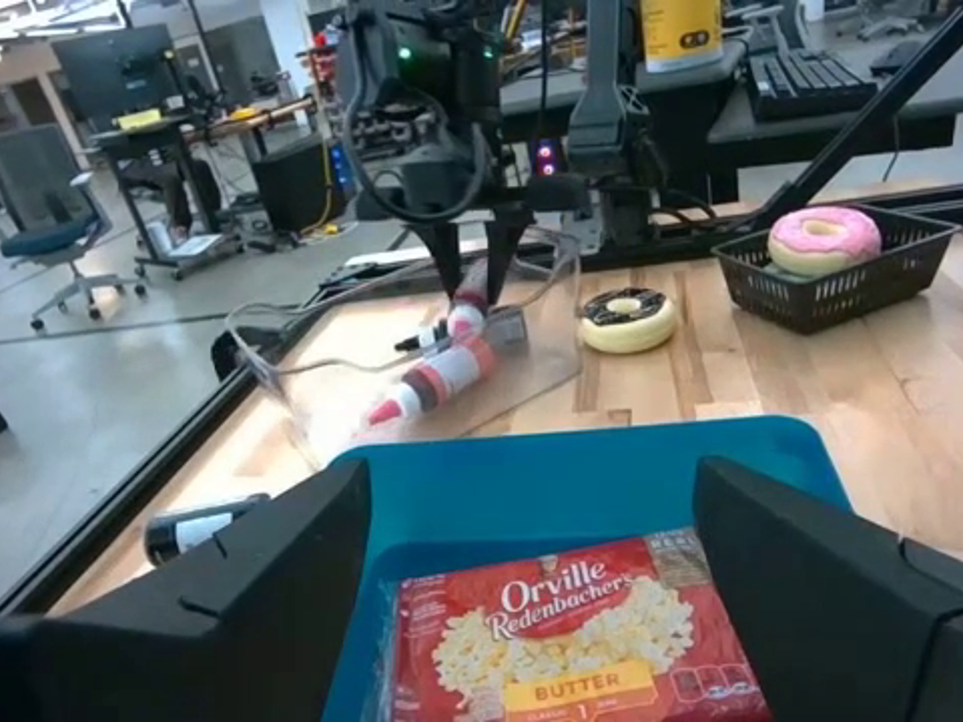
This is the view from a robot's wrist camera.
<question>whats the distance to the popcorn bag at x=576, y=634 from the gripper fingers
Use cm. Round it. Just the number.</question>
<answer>21</answer>
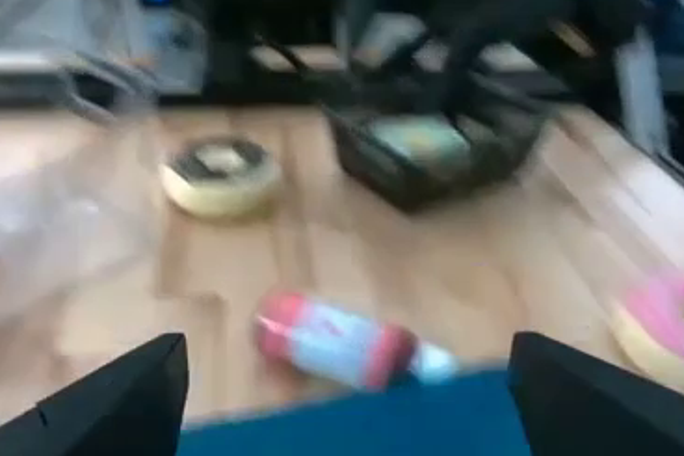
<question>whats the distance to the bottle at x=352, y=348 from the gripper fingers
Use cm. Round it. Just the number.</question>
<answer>17</answer>
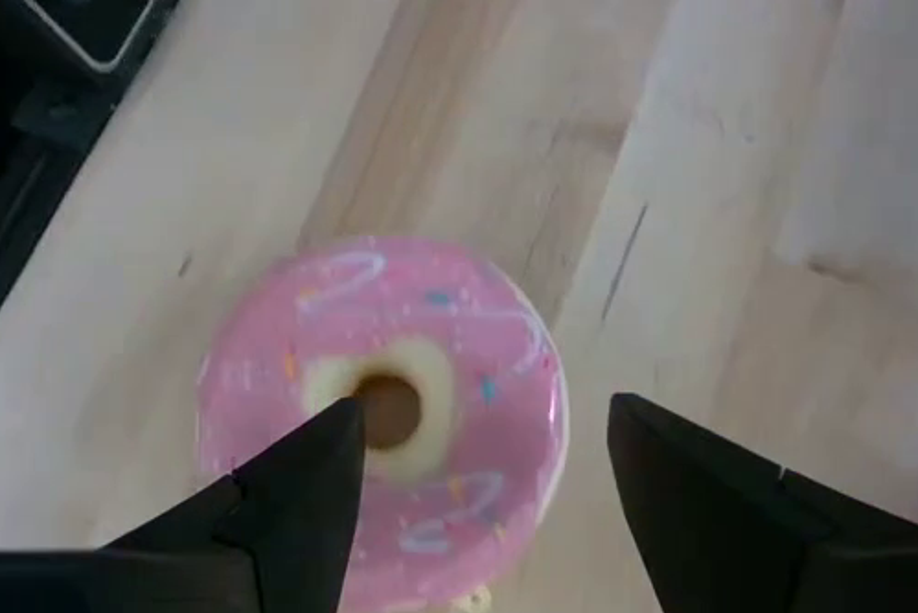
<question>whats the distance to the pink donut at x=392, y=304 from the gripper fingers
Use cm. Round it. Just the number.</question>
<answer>4</answer>
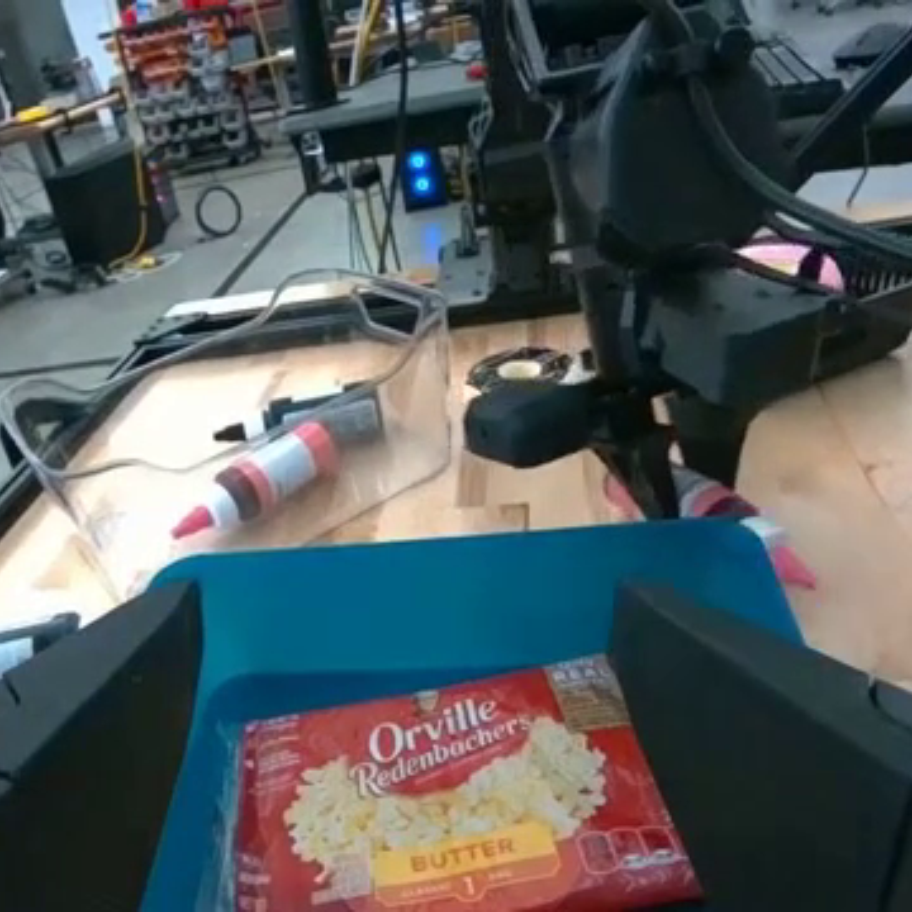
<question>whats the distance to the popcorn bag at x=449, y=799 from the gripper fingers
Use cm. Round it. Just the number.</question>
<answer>22</answer>
